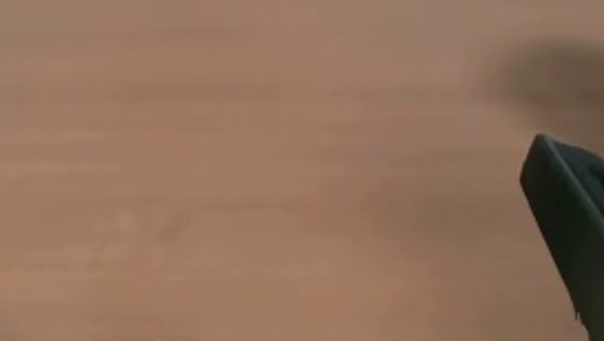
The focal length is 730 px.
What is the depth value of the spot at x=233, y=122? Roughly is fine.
537 millimetres from the camera.
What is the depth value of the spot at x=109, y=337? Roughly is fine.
361 millimetres from the camera.
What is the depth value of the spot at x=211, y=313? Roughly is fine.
382 millimetres from the camera.
